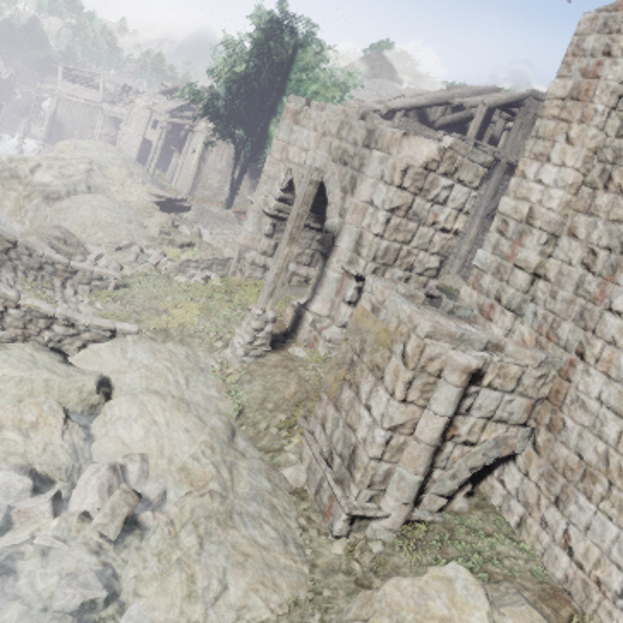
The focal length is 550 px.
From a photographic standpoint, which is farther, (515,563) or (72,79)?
(72,79)

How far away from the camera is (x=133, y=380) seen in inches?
455

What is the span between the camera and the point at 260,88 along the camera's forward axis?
108 feet

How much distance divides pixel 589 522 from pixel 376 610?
13.6ft

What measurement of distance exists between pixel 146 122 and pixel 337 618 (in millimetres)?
53572

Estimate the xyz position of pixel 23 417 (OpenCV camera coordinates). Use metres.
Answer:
(-4.92, 1.79, 9.42)

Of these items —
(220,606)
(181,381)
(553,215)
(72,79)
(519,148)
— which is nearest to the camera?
(220,606)

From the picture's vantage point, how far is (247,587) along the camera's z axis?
7500 millimetres

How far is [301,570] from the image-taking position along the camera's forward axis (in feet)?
26.5

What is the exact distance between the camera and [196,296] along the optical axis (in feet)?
54.3

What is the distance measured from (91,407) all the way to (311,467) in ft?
14.5

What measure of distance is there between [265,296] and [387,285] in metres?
4.39

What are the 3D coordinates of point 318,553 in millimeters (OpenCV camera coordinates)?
(105, 3612, 8454)

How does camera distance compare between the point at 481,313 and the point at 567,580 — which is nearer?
the point at 567,580

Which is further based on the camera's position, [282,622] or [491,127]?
[491,127]

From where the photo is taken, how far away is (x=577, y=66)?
9106 millimetres

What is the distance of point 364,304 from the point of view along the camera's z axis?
9.36 m

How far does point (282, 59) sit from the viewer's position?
109 ft

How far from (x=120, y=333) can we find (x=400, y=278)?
704cm

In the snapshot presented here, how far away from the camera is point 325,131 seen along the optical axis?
52.5ft

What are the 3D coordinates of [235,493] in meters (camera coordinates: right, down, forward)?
(-1.23, 2.94, 9.12)

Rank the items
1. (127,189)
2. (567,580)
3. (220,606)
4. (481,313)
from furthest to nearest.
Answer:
(127,189), (481,313), (567,580), (220,606)

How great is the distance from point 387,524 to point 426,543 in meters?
0.68
